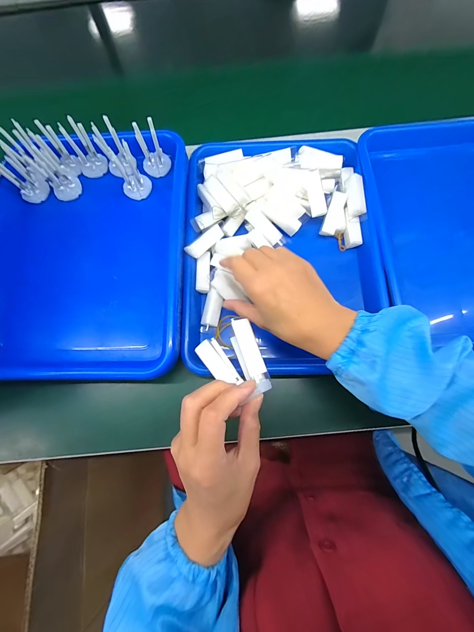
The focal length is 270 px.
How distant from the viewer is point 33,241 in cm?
36.8

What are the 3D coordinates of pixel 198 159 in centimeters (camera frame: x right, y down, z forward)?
(-5.5, -22.6, 38.4)

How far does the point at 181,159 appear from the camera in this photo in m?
0.361

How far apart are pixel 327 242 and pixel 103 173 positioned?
33.1cm

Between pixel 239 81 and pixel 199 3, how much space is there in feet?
1.676

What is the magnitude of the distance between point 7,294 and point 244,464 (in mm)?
358

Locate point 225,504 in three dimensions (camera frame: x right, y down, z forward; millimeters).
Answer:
(-9, 151, 214)

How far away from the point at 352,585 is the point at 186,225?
378mm

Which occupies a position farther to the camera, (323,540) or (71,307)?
(71,307)

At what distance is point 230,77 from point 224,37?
0.764ft

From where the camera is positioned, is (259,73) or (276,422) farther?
(259,73)

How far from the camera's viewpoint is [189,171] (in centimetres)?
37.7

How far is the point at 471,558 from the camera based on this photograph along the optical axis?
0.169 metres

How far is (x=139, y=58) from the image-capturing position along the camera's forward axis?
6.107ft

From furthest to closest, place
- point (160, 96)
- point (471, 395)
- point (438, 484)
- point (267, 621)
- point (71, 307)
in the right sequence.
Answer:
point (160, 96)
point (71, 307)
point (438, 484)
point (471, 395)
point (267, 621)

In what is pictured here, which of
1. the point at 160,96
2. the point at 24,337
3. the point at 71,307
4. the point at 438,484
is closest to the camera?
the point at 438,484

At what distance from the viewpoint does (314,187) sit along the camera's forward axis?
13.83 inches

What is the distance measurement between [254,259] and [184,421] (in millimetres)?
169

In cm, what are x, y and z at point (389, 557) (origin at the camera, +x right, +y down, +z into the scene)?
(10.7, 17.1, 18.8)

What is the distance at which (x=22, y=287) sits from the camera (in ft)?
1.168

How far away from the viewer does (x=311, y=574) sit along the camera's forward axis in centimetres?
19.5

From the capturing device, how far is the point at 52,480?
1.213 ft
